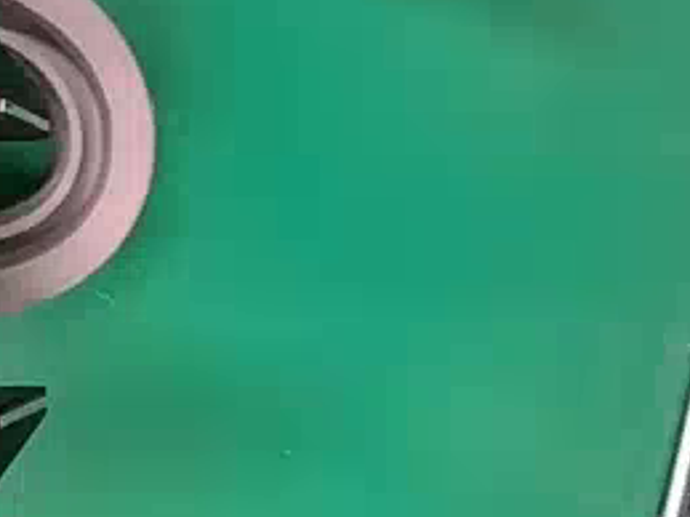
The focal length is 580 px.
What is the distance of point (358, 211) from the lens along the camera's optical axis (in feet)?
0.90

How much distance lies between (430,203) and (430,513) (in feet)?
0.59

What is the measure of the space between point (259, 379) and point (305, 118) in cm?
11.8

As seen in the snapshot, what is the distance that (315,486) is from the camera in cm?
28.7

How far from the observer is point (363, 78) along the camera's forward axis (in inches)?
10.45

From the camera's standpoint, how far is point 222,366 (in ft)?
0.81

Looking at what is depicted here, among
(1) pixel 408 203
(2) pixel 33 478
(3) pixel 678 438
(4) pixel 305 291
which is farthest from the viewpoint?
(3) pixel 678 438

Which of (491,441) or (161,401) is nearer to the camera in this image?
(161,401)

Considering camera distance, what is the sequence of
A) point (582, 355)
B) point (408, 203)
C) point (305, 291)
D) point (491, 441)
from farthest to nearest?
point (582, 355) > point (491, 441) > point (408, 203) > point (305, 291)

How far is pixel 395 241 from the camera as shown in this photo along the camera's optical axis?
29.1 cm

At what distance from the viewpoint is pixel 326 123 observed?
258 millimetres

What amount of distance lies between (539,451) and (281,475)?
7.72 inches

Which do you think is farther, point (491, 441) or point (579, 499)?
point (579, 499)

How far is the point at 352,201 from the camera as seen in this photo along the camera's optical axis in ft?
0.90

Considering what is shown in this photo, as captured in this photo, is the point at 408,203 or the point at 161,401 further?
the point at 408,203

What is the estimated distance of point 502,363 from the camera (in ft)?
1.16

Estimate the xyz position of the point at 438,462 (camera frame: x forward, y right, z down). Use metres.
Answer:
(0.335, 0.053, 0.117)

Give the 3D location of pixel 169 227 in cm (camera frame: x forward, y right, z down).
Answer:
(22.5, -7.0, -1.2)

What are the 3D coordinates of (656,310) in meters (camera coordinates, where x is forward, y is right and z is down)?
(0.439, 0.226, 0.038)

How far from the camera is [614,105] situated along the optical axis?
0.37 metres

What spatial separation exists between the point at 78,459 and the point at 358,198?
0.542 ft

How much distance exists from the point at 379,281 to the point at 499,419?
0.446 feet

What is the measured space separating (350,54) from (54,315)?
167 millimetres
